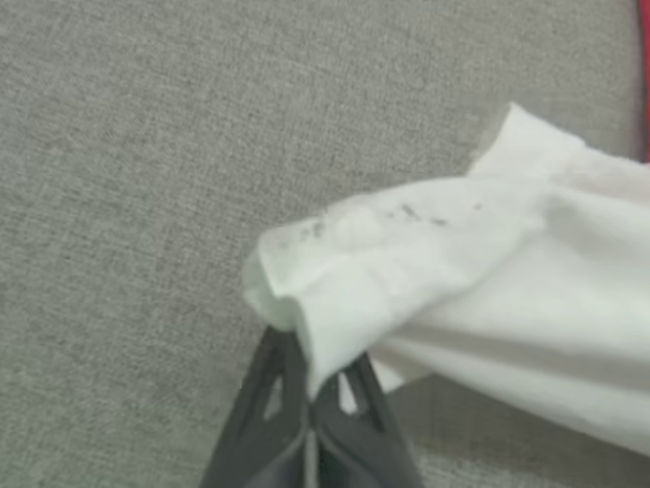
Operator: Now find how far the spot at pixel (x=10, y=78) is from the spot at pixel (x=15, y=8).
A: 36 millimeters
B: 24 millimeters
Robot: B
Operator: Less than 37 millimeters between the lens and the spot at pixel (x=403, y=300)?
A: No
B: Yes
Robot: A
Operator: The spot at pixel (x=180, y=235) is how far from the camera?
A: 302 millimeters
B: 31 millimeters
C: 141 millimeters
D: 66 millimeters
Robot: C
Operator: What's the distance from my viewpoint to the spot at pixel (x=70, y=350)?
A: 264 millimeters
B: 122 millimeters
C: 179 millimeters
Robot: B
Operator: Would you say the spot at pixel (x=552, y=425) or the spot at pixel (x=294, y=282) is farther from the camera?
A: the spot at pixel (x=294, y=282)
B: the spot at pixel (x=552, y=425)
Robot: B
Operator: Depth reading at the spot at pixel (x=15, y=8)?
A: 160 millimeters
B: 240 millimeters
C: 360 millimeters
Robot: A
